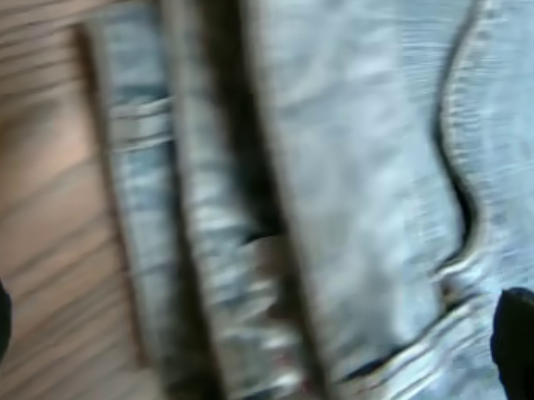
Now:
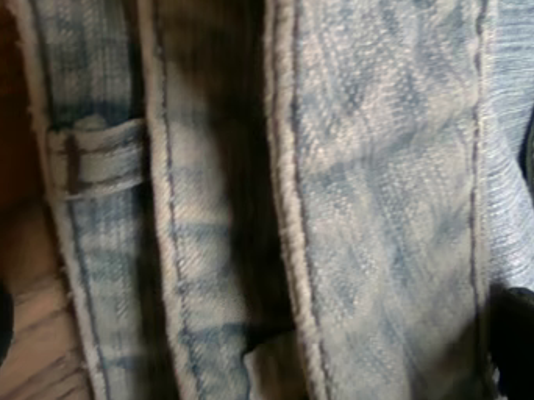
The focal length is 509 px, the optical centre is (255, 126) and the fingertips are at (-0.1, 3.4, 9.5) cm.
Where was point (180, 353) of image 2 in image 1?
[197, 243]
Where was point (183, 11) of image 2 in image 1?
[198, 30]
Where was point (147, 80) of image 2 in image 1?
[174, 71]
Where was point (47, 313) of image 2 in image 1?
[99, 243]
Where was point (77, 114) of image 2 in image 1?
[129, 96]
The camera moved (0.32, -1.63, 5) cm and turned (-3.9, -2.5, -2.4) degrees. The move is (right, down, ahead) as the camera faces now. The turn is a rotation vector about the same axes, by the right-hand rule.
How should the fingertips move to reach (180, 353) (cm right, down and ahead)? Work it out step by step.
Same point in image 1: (197, 243)
Lens distortion: small
Corrected for the turn = (197, 243) rotated by (3.9, 2.5, 2.4) degrees = (216, 205)
Parallax in y = 205 - 353 = -148 px
Pixels from centre = 205 - 126 = 79 px
Depth = (focal length × move down - pixels from centre × move ahead) / parallax = (509 × (-1.63) - 79 × 5) / (-148) = (-829.67 - 395) / (-148) = -1224.67 / (-148) = 8.3 cm
Right of the camera = (x - centre x) × depth / focal length = (180 - 255) × 8.3 / 509 = -1.2 cm
Down from the camera = (y - centre y) × depth / focal length = (353 - 126) × 8.3 / 509 = 3.7 cm
From the fingertips = (right, down, depth) - fingertips = (-1.2, 3.7, 8.3) - (-0.1, 3.4, 9.5) = (-1.1, 0.3, -1.2) cm
Would closing now pinch that exact spot? yes
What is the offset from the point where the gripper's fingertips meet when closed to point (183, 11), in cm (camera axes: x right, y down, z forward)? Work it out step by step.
Same point in image 1: (198, 30)
Lens distortion: small
Corrected for the turn = (198, 30) rotated by (3.9, 2.5, 2.4) degrees = (225, -8)
Parallax in x = 225 - 183 = 42 px
Pixels from centre = 225 - 255 = -30 px
Depth = (focal length × move right - pixels from centre × move ahead) / parallax = (509 × 0.32 - (-30) × 5) / 42 = (162.88 - (-150)) / 42 = 312.88 / 42 = 7.4 cm
Right of the camera = (x - centre x) × depth / focal length = (183 - 255) × 7.4 / 509 = -1.0 cm
Down from the camera = (y - centre y) × depth / focal length = (11 - 126) × 7.4 / 509 = -1.7 cm
From the fingertips = (right, down, depth) - fingertips = (-1.0, -1.7, 7.4) - (-0.1, 3.4, 9.5) = (-0.9, -5.1, -2.1) cm
Would closing now pinch that exact spot? no
